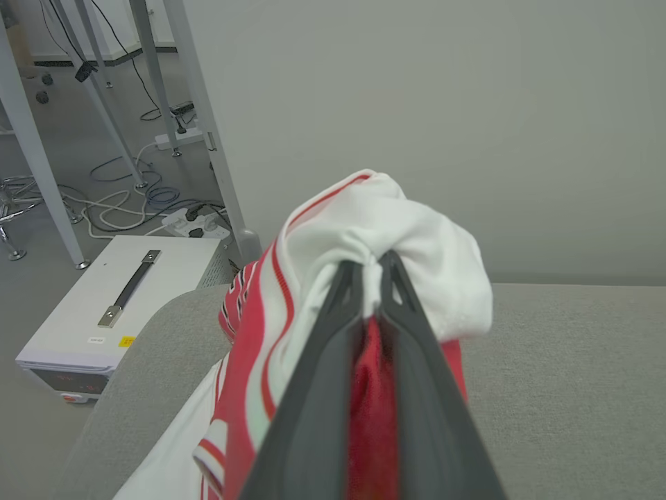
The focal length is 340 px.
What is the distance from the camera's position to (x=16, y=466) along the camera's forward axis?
0.641 metres

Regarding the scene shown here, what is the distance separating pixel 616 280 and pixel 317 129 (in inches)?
25.98

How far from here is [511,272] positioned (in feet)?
2.197

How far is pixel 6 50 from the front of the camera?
25.66 inches

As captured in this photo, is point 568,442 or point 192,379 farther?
point 192,379

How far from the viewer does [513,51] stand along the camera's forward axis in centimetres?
40.1

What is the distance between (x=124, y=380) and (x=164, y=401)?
0.214ft

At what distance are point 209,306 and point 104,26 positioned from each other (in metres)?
2.708

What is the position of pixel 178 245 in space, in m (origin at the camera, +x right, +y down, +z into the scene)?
(-0.348, -0.011, 0.791)

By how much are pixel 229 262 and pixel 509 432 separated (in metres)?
0.686

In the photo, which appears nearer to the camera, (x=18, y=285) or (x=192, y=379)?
(x=192, y=379)

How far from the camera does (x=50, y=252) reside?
1.036m

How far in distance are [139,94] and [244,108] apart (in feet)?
6.111

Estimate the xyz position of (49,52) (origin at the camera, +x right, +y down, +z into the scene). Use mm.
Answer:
(-1906, -1326, 2269)

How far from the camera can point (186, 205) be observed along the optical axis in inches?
46.24

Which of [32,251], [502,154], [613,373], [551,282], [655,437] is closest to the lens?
[655,437]

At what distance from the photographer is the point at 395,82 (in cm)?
45.4

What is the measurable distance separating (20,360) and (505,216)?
2.889 feet

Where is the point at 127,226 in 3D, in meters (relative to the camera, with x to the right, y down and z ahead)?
(-0.649, -0.075, 1.111)

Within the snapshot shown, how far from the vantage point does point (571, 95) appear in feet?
1.394

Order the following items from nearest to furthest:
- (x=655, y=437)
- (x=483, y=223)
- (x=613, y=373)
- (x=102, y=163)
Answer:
1. (x=655, y=437)
2. (x=613, y=373)
3. (x=483, y=223)
4. (x=102, y=163)

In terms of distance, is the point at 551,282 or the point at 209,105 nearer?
the point at 209,105

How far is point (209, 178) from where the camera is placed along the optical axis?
130.6 centimetres
